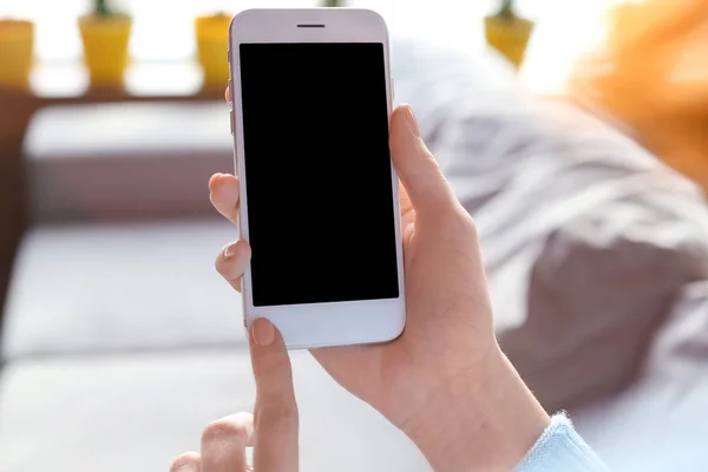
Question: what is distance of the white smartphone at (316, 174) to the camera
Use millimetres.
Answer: Around 506 millimetres.

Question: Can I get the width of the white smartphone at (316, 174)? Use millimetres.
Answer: 63 millimetres or so.

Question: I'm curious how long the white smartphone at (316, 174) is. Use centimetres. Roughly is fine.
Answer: close to 14 centimetres

